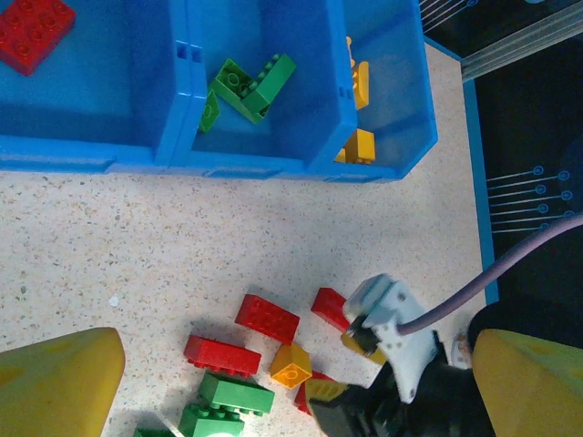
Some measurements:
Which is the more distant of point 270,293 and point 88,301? point 270,293
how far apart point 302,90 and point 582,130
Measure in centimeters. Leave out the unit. 56.4
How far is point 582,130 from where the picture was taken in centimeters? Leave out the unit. 62.1
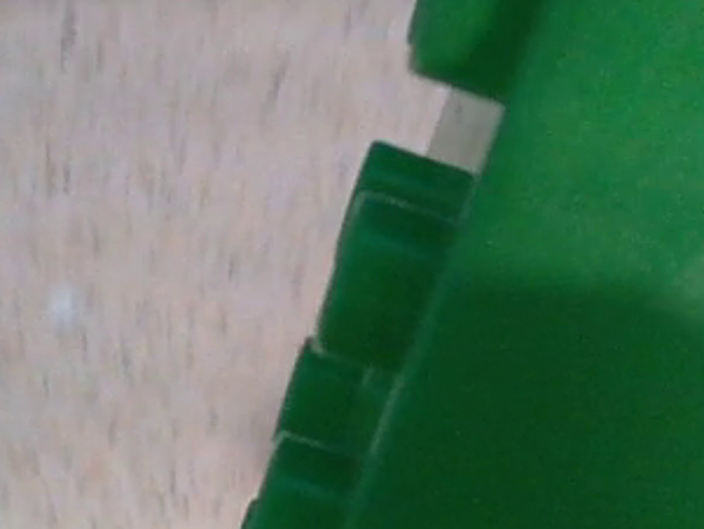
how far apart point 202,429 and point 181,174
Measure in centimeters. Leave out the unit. 6.9
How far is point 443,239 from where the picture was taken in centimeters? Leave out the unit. 5.9
